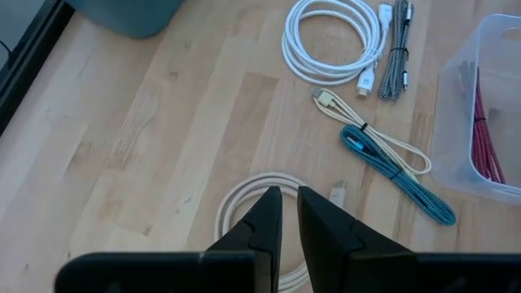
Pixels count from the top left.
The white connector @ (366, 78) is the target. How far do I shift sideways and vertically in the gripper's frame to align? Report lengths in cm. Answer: Right 13.0 cm, up 2.4 cm.
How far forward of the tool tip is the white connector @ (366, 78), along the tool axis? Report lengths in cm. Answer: Roughly 27.1 cm.
